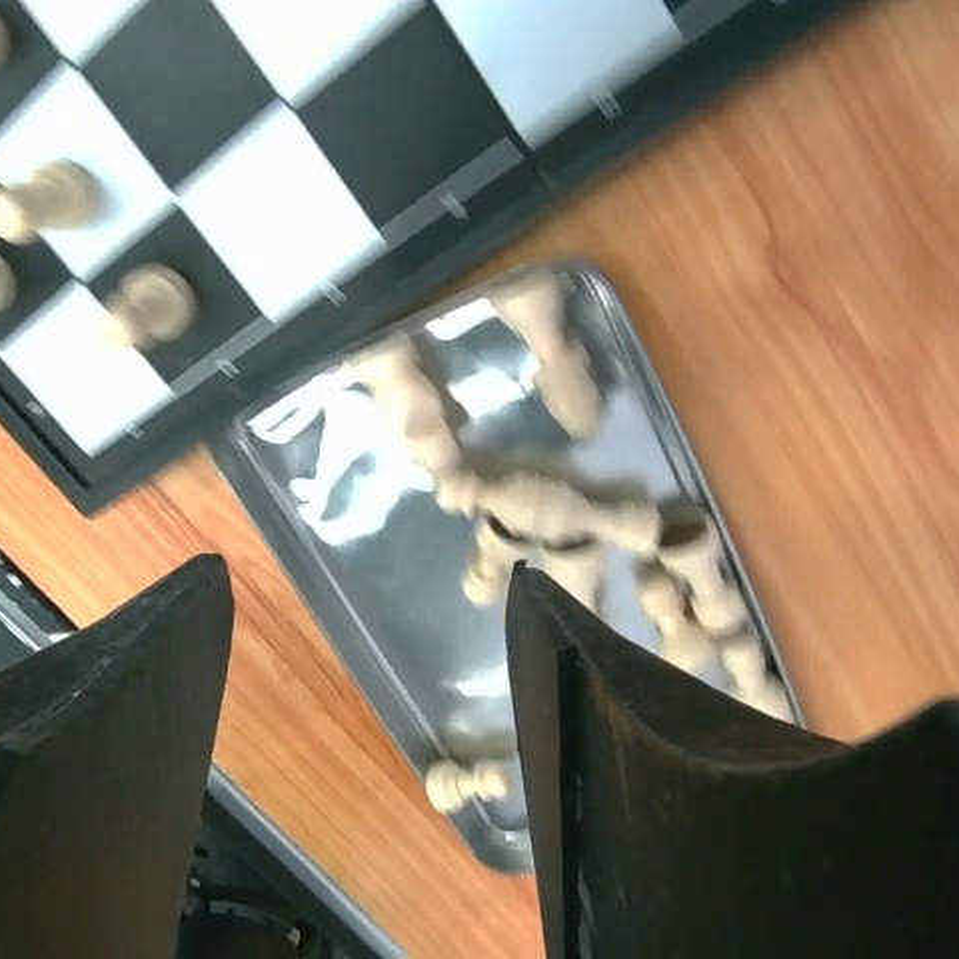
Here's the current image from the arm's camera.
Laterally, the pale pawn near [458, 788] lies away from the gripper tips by 1.0 inches to the right.
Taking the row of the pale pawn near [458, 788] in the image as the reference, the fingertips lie above it.
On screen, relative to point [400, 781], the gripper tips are higher.
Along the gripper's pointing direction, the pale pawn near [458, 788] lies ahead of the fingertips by 0.8 inches.
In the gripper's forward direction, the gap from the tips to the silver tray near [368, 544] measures 2.7 inches.
